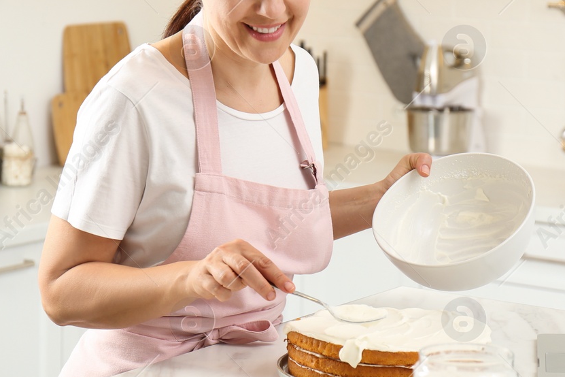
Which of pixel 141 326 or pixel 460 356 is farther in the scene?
pixel 141 326

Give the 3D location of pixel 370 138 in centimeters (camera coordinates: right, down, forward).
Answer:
(31, -18, 394)

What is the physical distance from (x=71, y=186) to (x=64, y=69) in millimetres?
2149

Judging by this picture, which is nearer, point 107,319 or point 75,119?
point 107,319

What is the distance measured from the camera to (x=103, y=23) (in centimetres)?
375

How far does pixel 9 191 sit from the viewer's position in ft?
10.7

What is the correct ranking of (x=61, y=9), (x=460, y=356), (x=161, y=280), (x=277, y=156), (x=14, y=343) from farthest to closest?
1. (x=61, y=9)
2. (x=14, y=343)
3. (x=277, y=156)
4. (x=161, y=280)
5. (x=460, y=356)

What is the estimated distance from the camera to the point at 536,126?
142 inches

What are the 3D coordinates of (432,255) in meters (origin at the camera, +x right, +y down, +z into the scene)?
(0.22, 0.10, 1.67)

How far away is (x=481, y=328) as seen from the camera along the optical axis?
1531 millimetres

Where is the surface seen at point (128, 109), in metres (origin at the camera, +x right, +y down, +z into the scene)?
(-0.22, -0.11, 1.58)

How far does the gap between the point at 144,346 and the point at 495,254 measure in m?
0.55

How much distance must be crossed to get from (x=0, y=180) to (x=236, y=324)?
75.8 inches

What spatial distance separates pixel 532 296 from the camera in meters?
3.12

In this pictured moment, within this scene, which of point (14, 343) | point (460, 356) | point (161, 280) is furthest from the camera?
point (14, 343)

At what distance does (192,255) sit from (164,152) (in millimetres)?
158

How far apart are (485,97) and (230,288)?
2547mm

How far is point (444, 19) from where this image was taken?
3.74m

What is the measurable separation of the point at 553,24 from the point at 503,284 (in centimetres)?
91

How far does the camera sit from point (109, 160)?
5.10 ft

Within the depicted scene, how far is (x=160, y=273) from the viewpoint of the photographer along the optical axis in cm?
144

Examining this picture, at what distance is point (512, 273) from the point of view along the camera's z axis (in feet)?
10.3

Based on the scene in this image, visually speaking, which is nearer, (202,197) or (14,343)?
(202,197)
